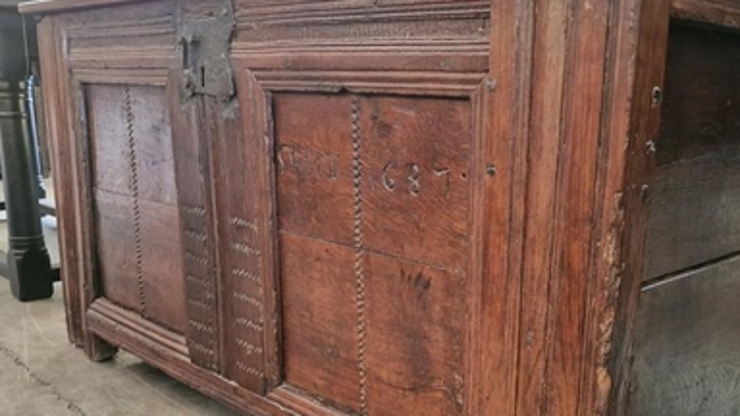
The turned table leg at (22, 197) and the antique oak chest differ in depth, and the closer of them is the antique oak chest.
The z-distance from the camera to the metal hasp at (207, 54) is 1.74 m.
Measured end to end, the metal hasp at (207, 54) is approximately 0.20 m.
